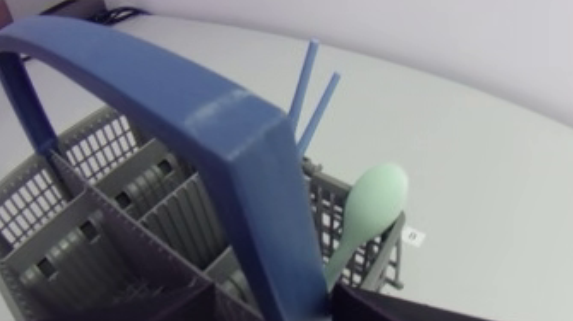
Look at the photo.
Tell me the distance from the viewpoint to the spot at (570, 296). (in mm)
229 mm.

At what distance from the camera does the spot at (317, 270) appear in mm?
95 mm.

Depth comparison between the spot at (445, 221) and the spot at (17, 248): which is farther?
The spot at (445, 221).

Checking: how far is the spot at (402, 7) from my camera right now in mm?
477 mm.

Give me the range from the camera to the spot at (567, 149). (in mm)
355 mm.

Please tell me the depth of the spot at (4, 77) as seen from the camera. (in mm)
178 mm.

